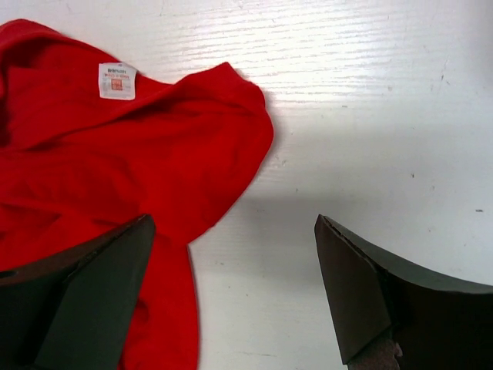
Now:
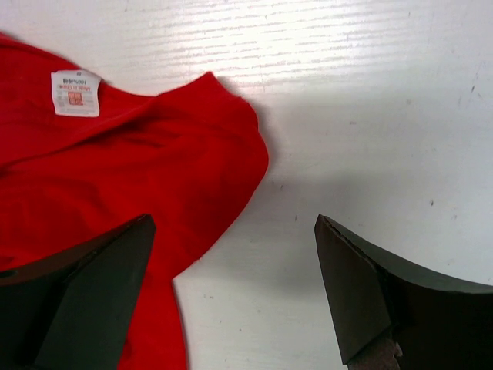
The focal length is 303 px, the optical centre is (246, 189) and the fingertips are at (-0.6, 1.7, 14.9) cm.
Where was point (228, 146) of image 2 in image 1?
[240, 122]
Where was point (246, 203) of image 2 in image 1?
[253, 173]
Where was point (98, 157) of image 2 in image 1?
[133, 131]
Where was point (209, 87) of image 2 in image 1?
[225, 73]
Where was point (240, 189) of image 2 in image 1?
[249, 160]
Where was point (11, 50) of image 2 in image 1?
[68, 45]
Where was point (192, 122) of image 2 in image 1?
[212, 101]
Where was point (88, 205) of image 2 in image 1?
[120, 174]
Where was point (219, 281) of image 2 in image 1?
[229, 247]
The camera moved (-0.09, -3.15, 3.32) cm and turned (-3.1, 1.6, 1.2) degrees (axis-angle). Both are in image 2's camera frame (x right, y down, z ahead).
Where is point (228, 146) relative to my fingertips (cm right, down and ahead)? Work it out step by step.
Match in image 1: (240, 122)
Lens distortion: small
Corrected for the turn = (240, 122) rotated by (3.1, -1.6, -1.2) degrees = (230, 105)
Parallax in y = 105 - 146 = -41 px
Pixels from centre = 105 - 189 = -84 px
Depth = (focal length · move down - pixels from centre · move ahead) / parallax = (303 · (-3.15) - (-84) · 3.32) / (-41) = (-954.45 - (-278.88)) / (-41) = -675.57 / (-41) = 16.5 cm
Right of the camera = (x - centre x) · depth / focal length = (228 - 246) · 16.5 / 303 = -1.0 cm
Down from the camera = (y - centre y) · depth / focal length = (146 - 189) · 16.5 / 303 = -2.3 cm
Offset = (right, down, depth) - fingertips = (-1.0, -2.3, 16.5) - (-0.6, 1.7, 14.9) = (-0.4, -4.0, 1.6) cm
Would closing now pinch that exact spot? no
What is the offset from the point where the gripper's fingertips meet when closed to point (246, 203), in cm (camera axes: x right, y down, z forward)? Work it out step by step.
Match in image 1: (253, 173)
Lens distortion: small
Corrected for the turn = (253, 173) rotated by (3.1, -1.6, -1.2) degrees = (244, 156)
Parallax in y = 156 - 203 = -47 px
Pixels from centre = 156 - 189 = -33 px
Depth = (focal length · move down - pixels from centre · move ahead) / parallax = (303 · (-3.15) - (-33) · 3.32) / (-47) = (-954.45 - (-109.56)) / (-47) = -844.89 / (-47) = 18.0 cm
Right of the camera = (x - centre x) · depth / focal length = (246 - 246) · 18.0 / 303 = 0.0 cm
Down from the camera = (y - centre y) · depth / focal length = (203 - 189) · 18.0 / 303 = 0.8 cm
Offset = (right, down, depth) - fingertips = (0.0, 0.8, 18.0) - (-0.6, 1.7, 14.9) = (0.6, -0.9, 3.1) cm
Would closing now pinch that exact spot? no
